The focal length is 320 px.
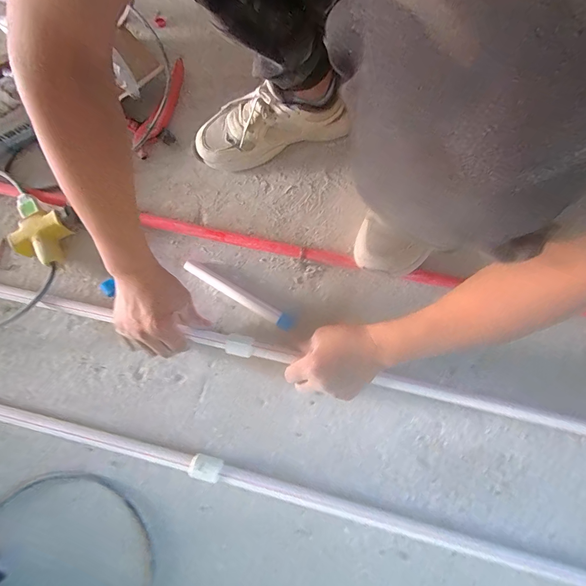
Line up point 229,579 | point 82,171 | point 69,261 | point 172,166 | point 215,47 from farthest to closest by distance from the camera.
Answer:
1. point 215,47
2. point 172,166
3. point 69,261
4. point 229,579
5. point 82,171

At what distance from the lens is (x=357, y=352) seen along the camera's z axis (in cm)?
39.0

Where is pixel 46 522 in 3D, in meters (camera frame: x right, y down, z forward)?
(-0.329, 0.307, 0.427)

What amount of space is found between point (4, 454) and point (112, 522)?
0.618 feet

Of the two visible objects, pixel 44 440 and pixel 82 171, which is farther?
pixel 44 440

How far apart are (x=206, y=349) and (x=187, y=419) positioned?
0.102m

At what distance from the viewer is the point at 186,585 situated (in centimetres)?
41.1

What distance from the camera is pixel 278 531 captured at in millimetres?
431

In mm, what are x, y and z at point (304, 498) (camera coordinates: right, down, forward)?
(16, 277, 431)

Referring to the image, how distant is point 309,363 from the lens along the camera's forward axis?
0.400 meters

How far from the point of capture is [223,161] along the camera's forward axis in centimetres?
55.1

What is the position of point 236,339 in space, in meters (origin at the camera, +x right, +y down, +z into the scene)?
(-0.082, 0.067, 0.458)

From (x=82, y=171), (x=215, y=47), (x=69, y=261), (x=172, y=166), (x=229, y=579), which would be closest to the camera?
(x=82, y=171)

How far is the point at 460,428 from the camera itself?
45.4cm

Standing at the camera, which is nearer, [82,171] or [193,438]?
[82,171]

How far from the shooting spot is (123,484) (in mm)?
444

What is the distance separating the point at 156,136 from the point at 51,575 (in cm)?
67.3

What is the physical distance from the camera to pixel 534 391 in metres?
0.463

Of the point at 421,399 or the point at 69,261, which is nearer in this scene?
the point at 421,399

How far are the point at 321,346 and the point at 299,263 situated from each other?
0.165 m

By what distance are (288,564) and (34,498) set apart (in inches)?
13.86

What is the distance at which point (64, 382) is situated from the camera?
0.482 metres

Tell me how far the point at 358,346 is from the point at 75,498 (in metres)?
0.437
